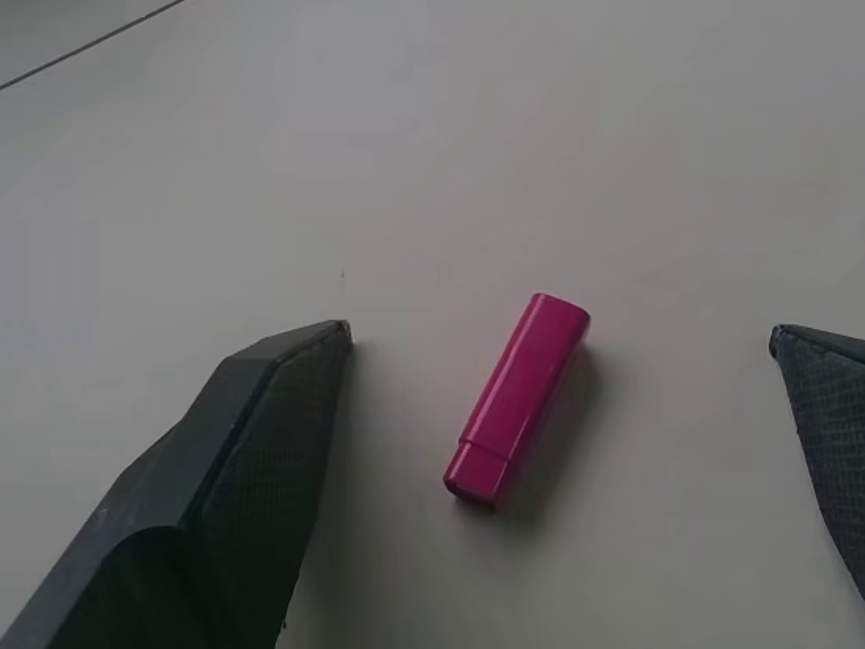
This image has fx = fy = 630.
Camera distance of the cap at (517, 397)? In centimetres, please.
8.7 centimetres, roughly.
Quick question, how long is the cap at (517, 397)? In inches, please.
Estimated 1.3 inches.
